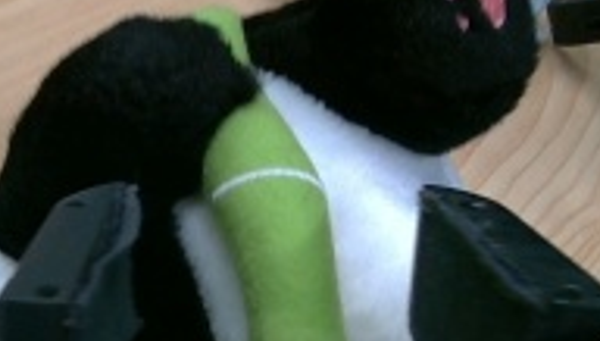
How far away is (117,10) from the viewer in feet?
0.917

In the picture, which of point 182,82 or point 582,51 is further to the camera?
point 582,51

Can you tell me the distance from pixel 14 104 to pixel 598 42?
0.905 ft

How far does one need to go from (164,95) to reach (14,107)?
134 mm

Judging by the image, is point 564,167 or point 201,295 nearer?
point 201,295

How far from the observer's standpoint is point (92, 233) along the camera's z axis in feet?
0.288

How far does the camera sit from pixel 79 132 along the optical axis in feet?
0.375

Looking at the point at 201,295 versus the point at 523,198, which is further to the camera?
the point at 523,198

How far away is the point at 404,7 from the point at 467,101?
0.024m

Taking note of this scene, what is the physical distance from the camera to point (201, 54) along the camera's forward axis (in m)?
0.122

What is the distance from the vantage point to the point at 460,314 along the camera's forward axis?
3.54 inches

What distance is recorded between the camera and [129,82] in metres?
0.121

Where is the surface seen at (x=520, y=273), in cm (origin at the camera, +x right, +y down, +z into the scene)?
(2.5, 1.2, 8.0)

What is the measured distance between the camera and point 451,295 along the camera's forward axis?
93 mm

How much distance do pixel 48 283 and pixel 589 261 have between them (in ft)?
0.886

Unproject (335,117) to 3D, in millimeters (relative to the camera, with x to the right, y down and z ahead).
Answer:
(7, -12, 155)

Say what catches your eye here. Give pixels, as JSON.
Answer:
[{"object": "bamboo stalk", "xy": [279, 308]}]

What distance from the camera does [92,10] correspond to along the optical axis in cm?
27.4
